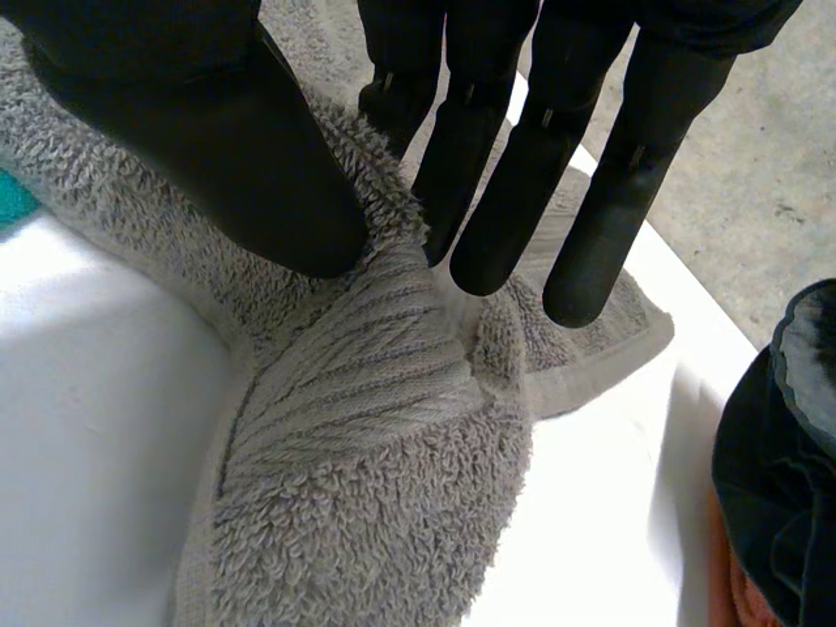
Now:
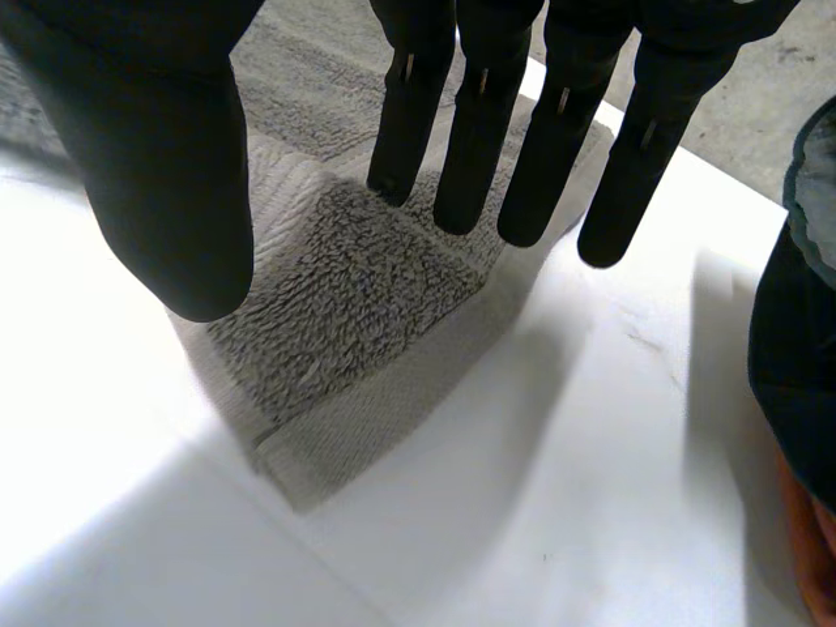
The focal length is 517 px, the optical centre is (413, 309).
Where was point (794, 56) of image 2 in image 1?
[788, 215]
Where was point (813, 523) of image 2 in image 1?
[728, 593]
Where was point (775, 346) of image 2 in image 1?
[733, 453]
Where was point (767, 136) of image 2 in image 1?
[747, 271]
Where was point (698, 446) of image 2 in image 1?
[659, 513]
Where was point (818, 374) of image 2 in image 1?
[761, 483]
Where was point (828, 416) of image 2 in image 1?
[766, 516]
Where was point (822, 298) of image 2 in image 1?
[775, 426]
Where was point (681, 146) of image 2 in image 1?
[676, 256]
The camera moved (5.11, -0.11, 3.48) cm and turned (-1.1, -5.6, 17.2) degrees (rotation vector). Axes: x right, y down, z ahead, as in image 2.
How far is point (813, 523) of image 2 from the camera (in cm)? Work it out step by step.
In image 1: (728, 593)
Lens distortion: small
Corrected for the turn = (728, 593) rotated by (1.1, 5.6, -17.2) degrees = (874, 481)
Shift in x = 874 - 813 = 61 px
Pixels from centre = 874 - 413 = 461 px
Depth = (focal length * move right - pixels from centre * move ahead) / shift = (517 * 5.11 - 461 * 3.48) / 61 = (2641.87 - 1604.28) / 61 = 1037.59 / 61 = 17.0 cm
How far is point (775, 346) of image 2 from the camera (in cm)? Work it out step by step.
In image 1: (733, 453)
Lens distortion: small
Corrected for the turn = (733, 453) rotated by (1.1, 5.6, -17.2) degrees = (835, 337)
Shift in x = 835 - 775 = 60 px
Pixels from centre = 835 - 413 = 422 px
Depth = (focal length * move right - pixels from centre * move ahead) / shift = (517 * 5.11 - 422 * 3.48) / 60 = (2641.87 - 1468.56) / 60 = 1173.31 / 60 = 19.6 cm
